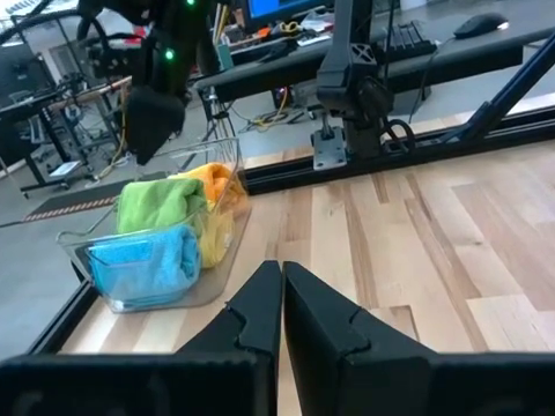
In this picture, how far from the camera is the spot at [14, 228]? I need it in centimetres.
It's roughly 319.0 centimetres from the lens.

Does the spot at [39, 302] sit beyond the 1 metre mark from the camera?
yes

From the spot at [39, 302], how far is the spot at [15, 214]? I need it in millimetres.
About 1956 millimetres apart.

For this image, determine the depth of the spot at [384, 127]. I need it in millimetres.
Approximately 560 millimetres.

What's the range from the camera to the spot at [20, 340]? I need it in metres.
It's roughly 1.760 metres from the lens.

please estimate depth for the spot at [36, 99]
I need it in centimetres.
About 363.0 centimetres from the camera.

